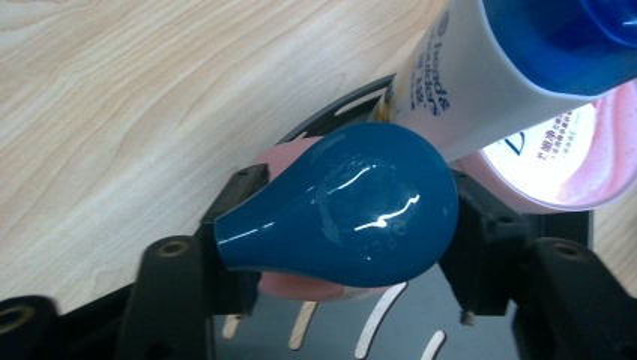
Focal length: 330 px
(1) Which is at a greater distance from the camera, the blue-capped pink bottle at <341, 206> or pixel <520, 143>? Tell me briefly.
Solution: Farther: pixel <520, 143>
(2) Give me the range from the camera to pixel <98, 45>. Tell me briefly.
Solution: 217mm or so.
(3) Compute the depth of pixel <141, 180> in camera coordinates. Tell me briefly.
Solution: 205mm, roughly.
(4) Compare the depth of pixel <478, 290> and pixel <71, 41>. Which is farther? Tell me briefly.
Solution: Pixel <71, 41> lies farther out.
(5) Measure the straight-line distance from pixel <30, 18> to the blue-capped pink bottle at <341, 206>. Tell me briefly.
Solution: I get 271mm.
